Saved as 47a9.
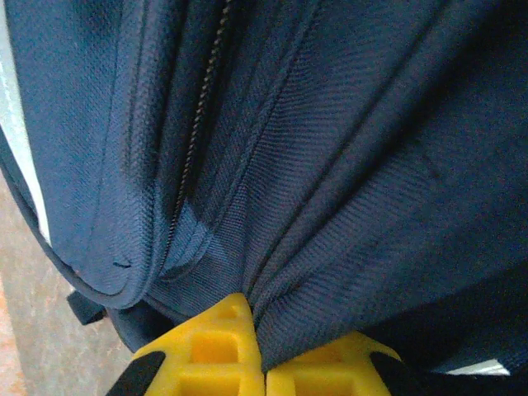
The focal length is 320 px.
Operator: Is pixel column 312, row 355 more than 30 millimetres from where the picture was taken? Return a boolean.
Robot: true
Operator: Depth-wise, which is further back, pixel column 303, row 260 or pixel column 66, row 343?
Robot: pixel column 66, row 343
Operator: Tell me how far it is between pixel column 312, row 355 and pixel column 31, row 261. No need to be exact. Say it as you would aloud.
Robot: four hundred sixty-two millimetres
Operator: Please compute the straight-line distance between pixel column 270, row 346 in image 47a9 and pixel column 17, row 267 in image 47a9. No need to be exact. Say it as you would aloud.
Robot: five hundred eighteen millimetres
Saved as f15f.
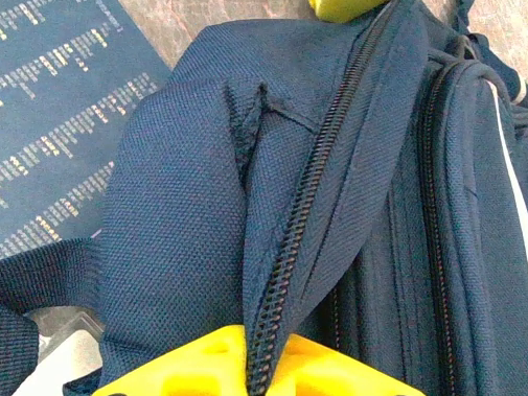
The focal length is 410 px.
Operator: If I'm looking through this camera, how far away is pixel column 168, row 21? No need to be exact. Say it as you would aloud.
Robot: two hundred fifty-four millimetres
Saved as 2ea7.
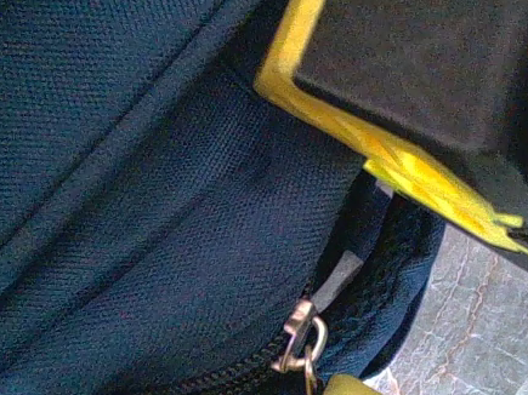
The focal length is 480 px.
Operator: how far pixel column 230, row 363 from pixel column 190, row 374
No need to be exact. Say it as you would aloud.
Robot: eight millimetres
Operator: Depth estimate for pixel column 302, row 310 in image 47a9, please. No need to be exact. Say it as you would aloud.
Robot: sixty-one millimetres
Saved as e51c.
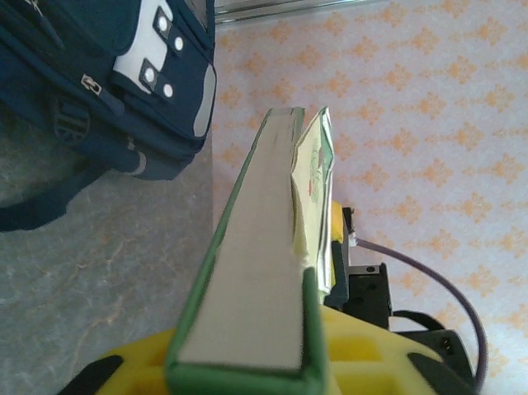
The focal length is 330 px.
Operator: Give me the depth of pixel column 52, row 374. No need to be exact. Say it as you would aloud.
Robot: two hundred eighty-four millimetres
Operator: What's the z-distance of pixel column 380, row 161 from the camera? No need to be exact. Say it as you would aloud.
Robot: six hundred seventy-three millimetres
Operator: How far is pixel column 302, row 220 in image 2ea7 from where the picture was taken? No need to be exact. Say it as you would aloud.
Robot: eighty-six millimetres
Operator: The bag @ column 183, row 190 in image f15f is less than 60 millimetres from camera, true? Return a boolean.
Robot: false
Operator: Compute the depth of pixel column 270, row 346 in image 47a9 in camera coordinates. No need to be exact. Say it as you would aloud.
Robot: sixty-two millimetres
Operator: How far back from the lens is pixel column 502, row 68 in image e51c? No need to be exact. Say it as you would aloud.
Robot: six hundred thirty-six millimetres
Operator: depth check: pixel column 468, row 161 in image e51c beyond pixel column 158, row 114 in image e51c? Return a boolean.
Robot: true
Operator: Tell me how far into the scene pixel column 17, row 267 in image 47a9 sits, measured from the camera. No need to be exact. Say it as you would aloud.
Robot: four hundred forty-one millimetres
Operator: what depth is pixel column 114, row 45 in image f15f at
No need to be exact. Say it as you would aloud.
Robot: two hundred twenty-two millimetres
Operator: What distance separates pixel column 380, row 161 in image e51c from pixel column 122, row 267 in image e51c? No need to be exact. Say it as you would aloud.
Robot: five hundred twenty-nine millimetres
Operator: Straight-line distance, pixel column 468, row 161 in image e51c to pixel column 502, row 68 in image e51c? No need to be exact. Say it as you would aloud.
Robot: one hundred ninety-five millimetres
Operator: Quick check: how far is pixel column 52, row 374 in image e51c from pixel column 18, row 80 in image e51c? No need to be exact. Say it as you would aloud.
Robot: two hundred forty-six millimetres
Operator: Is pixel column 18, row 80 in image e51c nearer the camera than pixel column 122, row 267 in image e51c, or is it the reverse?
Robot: pixel column 18, row 80 in image e51c
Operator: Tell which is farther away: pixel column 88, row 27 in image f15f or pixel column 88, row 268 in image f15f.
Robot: pixel column 88, row 27 in image f15f
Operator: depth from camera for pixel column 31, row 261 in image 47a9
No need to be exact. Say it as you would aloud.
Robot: four hundred four millimetres
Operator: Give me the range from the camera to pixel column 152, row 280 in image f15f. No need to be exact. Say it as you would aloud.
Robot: one hundred nine millimetres
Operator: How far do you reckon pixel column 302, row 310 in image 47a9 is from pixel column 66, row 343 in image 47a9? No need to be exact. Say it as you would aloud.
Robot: three hundred eighty-seven millimetres
